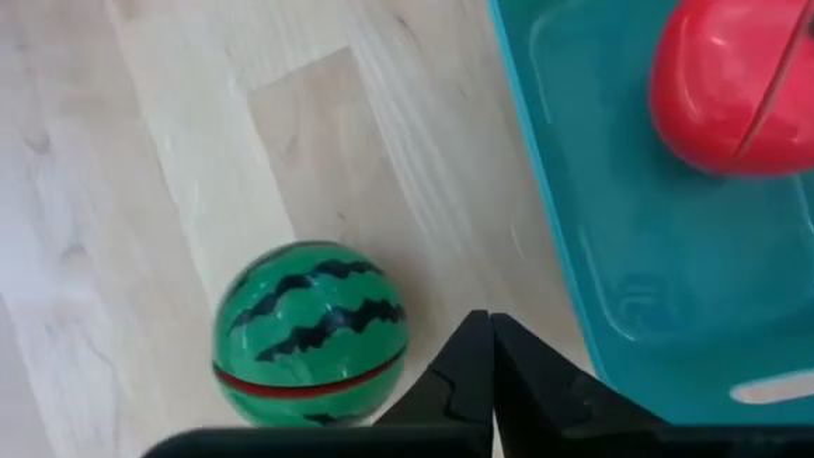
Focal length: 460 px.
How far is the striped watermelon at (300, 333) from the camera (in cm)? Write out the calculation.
Physical size ≈ 5.6 cm
Edge pixels: (215, 333), (409, 333)
Apparent size = 409 − 215 = 194 px
Depth = focal length × physical size / apparent size = 460 × 5.6 / 194 = 13.3 cm
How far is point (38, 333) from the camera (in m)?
0.201
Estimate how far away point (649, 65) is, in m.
0.162
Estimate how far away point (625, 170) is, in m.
0.163
